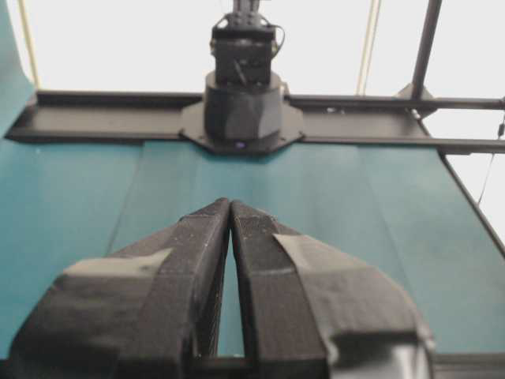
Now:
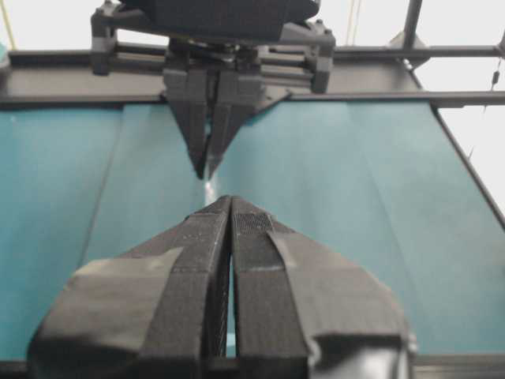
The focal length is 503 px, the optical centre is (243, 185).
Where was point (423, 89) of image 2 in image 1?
[430, 136]
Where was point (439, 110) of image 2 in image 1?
[447, 156]
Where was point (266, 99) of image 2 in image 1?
[280, 139]
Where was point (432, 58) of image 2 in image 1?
[439, 109]
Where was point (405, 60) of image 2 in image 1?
[413, 110]
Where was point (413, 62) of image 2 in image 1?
[421, 112]
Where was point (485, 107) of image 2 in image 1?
[493, 156]
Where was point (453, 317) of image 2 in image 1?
[460, 345]
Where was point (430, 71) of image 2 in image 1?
[438, 121]
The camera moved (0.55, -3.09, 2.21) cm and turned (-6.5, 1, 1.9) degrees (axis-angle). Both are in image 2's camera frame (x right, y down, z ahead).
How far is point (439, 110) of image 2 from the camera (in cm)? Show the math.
Same point in image 1: (447, 156)
Lens distortion: small
Without the rotation = (447, 156) rotated by (6.5, -1, -1.9) degrees = (438, 92)
Parallax in y = 92 - 110 = -18 px
Pixels from centre = 92 - 185 = -93 px
Depth = (focal length · move down - pixels from centre · move ahead) / parallax = (503 · (-3.09) - (-93) · 2.21) / (-18) = (-1554.27 - (-205.53)) / (-18) = -1348.74 / (-18) = 74.9 cm
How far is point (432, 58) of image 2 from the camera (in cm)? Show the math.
Same point in image 1: (439, 109)
Lens distortion: small
Without the rotation = (439, 109) rotated by (6.5, -1, -1.9) degrees = (430, 44)
Parallax in y = 44 - 58 = -14 px
Pixels from centre = 44 - 185 = -141 px
Depth = (focal length · move down - pixels from centre · move ahead) / parallax = (503 · (-3.09) - (-141) · 2.21) / (-14) = (-1554.27 - (-311.61)) / (-14) = -1242.66 / (-14) = 88.8 cm
